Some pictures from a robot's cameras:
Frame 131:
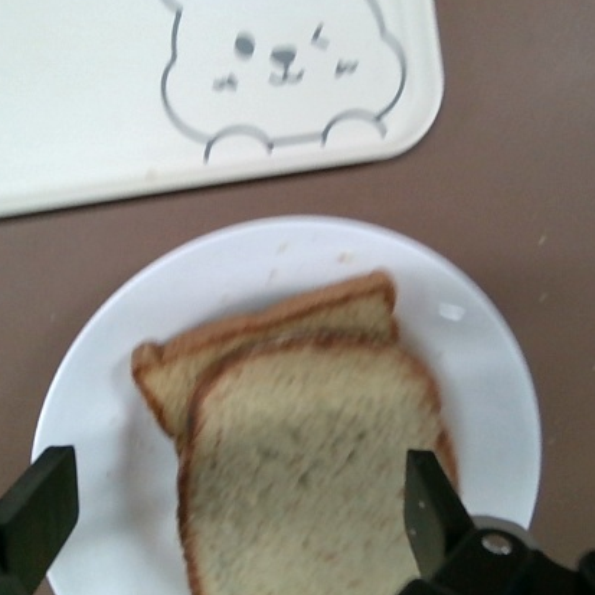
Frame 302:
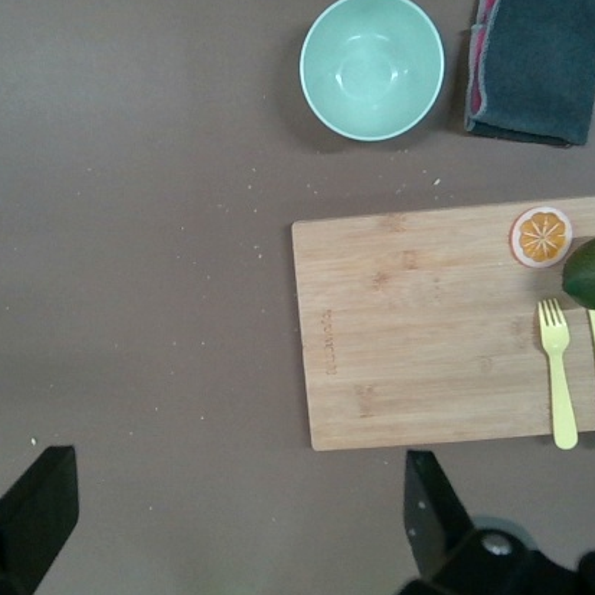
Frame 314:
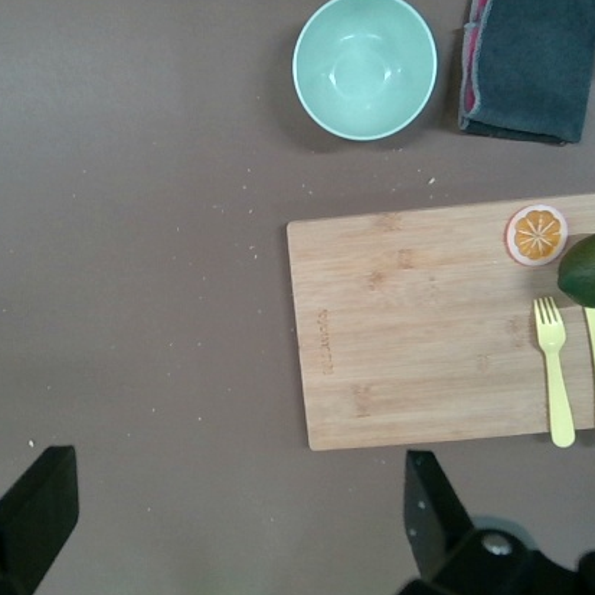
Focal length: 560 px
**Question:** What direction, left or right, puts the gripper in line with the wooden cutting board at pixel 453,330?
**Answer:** Right, I think.

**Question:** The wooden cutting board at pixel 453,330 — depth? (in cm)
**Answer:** That's 54.5 cm.

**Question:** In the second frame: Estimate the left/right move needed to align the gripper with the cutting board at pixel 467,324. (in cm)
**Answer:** Around 19.4 cm right.

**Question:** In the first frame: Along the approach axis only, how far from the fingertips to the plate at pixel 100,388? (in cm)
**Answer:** The plate at pixel 100,388: 6.5 cm.

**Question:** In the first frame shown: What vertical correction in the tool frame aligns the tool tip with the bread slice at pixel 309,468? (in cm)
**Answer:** Offset is 2.4 cm down.

